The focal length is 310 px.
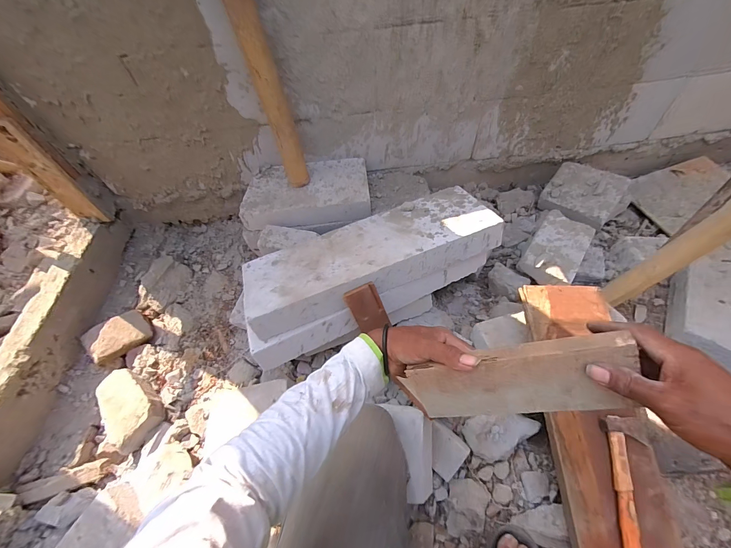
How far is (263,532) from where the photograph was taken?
292 millimetres

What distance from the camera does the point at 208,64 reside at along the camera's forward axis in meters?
0.81

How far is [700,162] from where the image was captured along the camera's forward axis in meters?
1.17

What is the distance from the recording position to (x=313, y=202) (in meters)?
0.94

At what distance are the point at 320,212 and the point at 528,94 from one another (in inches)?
28.63

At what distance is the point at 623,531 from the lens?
1.753ft

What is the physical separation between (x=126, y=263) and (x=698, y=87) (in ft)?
6.62

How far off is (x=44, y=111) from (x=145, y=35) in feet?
1.34

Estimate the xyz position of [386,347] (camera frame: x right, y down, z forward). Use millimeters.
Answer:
(26, 91, 385)

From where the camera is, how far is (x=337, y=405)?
36.2 cm

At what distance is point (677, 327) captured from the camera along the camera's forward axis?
0.78 meters

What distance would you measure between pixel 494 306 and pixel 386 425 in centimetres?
50.6

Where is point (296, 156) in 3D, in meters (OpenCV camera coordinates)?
(-0.200, -0.342, 0.906)

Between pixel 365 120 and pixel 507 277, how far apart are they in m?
0.63

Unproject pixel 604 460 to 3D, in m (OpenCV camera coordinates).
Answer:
(0.449, 0.352, 0.586)

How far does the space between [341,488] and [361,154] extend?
93.6cm

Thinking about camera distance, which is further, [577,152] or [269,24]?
[577,152]

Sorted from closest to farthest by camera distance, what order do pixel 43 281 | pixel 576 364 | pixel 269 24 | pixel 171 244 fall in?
1. pixel 576 364
2. pixel 269 24
3. pixel 43 281
4. pixel 171 244

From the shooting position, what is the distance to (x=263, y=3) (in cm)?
70.7

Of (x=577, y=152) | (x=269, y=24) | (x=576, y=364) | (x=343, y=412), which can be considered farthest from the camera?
(x=577, y=152)

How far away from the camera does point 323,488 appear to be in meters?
0.45
